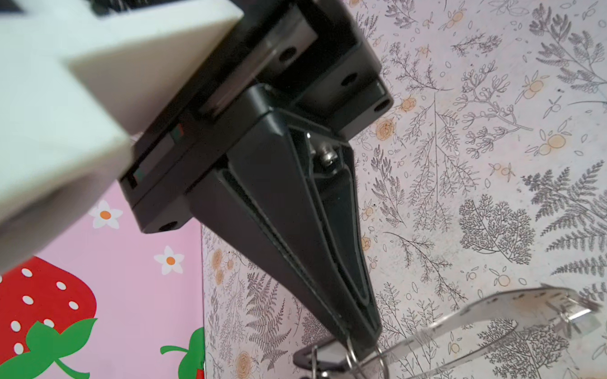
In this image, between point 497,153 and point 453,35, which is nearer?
point 497,153

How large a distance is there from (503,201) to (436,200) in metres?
0.064

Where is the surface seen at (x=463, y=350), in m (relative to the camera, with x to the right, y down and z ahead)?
(0.146, 0.138, 0.260)

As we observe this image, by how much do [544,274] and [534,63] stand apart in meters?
0.189

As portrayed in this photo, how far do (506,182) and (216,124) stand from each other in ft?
0.932

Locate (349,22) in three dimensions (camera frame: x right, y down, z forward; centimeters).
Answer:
(1.4, -4.7, 9.6)

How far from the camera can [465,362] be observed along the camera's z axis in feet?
0.835

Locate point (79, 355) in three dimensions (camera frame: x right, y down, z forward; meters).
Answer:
(-0.348, 0.242, 0.468)

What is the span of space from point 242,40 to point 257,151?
0.100 feet

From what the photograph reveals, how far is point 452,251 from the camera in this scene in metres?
0.293

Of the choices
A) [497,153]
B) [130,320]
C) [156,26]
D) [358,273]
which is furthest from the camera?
[130,320]

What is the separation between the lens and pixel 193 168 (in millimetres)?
101

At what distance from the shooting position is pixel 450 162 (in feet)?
1.067

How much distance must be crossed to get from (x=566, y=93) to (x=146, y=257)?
68.9 centimetres

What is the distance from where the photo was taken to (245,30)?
9.2 cm

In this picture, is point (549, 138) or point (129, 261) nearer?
point (549, 138)

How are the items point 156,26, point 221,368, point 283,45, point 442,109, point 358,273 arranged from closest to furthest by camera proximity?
1. point 156,26
2. point 283,45
3. point 358,273
4. point 442,109
5. point 221,368

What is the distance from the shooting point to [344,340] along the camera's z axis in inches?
4.01

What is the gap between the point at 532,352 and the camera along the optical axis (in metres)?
0.225

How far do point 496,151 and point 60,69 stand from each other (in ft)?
1.098

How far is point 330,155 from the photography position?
4.80 inches

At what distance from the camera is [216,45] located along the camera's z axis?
9.7 cm

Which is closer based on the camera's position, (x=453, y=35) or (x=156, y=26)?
(x=156, y=26)
